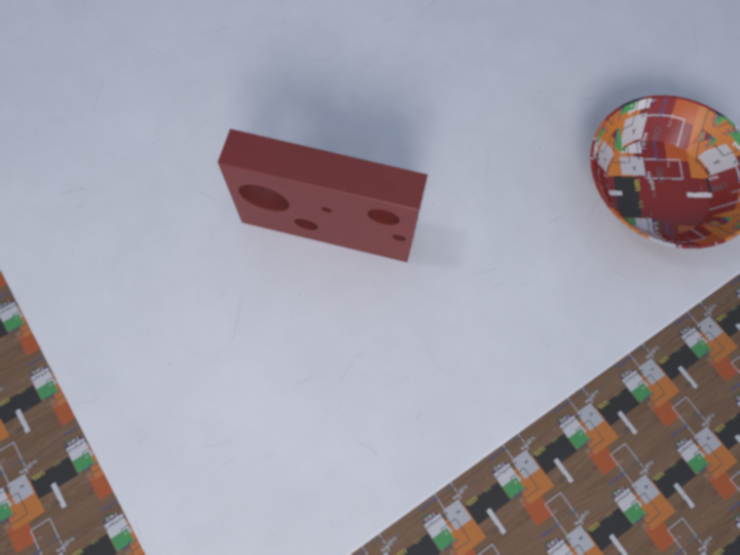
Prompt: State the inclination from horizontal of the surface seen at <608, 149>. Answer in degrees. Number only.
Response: 52

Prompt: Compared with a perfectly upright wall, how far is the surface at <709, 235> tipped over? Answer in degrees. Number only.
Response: 36

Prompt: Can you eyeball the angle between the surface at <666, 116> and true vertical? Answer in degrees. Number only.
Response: 37

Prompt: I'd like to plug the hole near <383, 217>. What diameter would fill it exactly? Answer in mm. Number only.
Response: 24

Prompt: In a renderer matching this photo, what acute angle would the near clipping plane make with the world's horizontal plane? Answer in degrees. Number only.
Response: 19

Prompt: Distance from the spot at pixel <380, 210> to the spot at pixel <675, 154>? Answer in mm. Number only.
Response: 278

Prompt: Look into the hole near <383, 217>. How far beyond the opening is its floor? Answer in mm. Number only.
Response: 10

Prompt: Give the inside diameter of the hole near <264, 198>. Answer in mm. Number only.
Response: 39

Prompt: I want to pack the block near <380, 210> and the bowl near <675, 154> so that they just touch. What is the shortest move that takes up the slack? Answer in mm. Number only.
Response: 143

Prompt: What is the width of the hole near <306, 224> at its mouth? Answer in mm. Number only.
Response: 19

